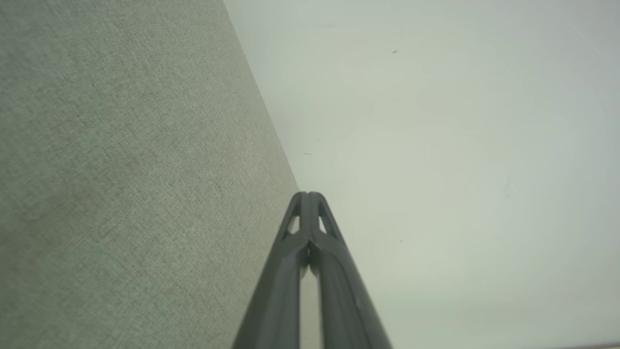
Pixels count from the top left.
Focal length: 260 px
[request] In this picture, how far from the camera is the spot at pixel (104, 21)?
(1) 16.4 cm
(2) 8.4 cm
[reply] 1
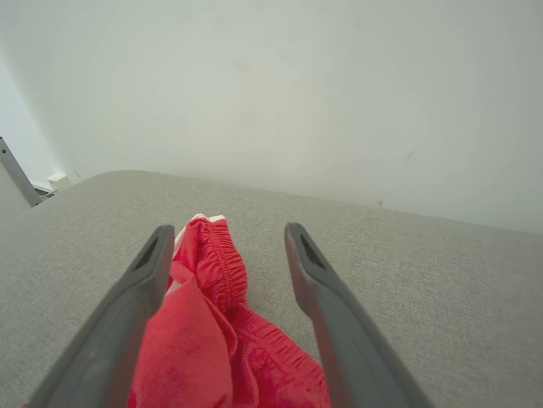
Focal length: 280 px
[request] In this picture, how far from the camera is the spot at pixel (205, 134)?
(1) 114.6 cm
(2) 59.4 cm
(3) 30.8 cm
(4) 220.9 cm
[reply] 2
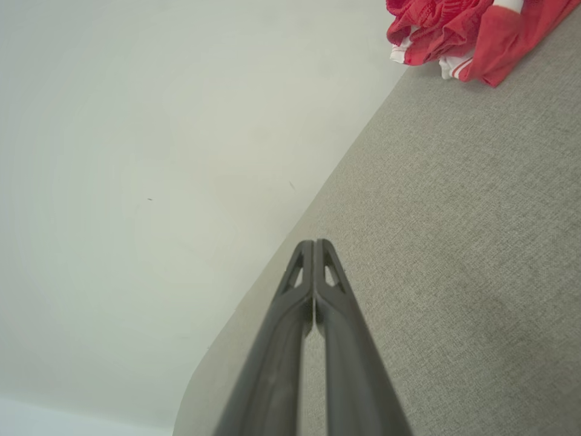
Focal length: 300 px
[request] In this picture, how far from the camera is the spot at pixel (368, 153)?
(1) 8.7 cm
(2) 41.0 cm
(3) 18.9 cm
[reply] 2
